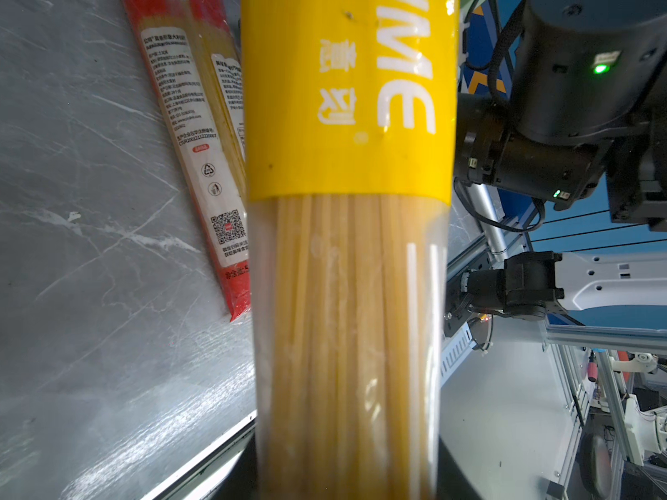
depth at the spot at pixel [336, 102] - 6.3cm
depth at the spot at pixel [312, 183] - 6.2cm
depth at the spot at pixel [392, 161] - 6.3cm
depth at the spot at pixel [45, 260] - 20.0cm
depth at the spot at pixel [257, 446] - 6.5cm
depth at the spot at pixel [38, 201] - 20.2cm
